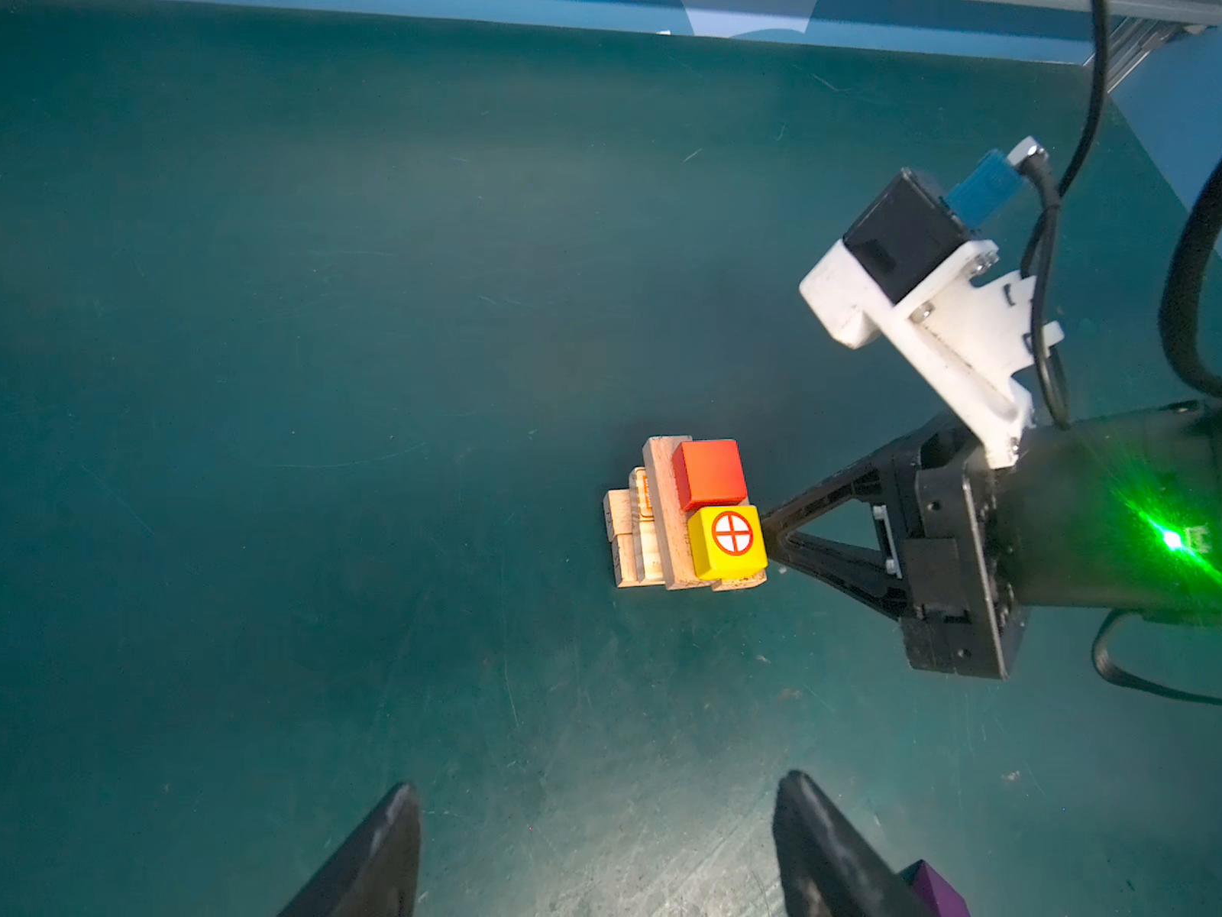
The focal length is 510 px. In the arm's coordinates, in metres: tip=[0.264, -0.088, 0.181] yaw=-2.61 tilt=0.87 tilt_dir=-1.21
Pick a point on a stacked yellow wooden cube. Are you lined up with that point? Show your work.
Stacked yellow wooden cube: pixel (729, 543)
Going straight down, the gripper lands at: (523, 754)
Offset right in the picture ≈ 0.086 m
Offset up in the picture ≈ 0.083 m
Picture right, in the arm's axes = (cos(yaw), sin(yaw)) = (cos(-2.61), sin(-2.61)) = (-0.862, -0.507)
Picture up, in the arm's axes = (-sin(yaw), cos(yaw)) = (0.507, -0.862)
Move = offset right · picture right + offset up · picture up = 0.086 · (-0.862, -0.507) + 0.083 · (0.507, -0.862) = (-0.032, -0.115) m
Goal = tip + move = (0.264, -0.088) + (-0.032, -0.115) = (0.232, -0.203) m
Distance to move = √((-0.032)² + (-0.115)²) = 0.119 m
Lined up (within 0.02 m)? 0.119 ≥ 0.02, so no
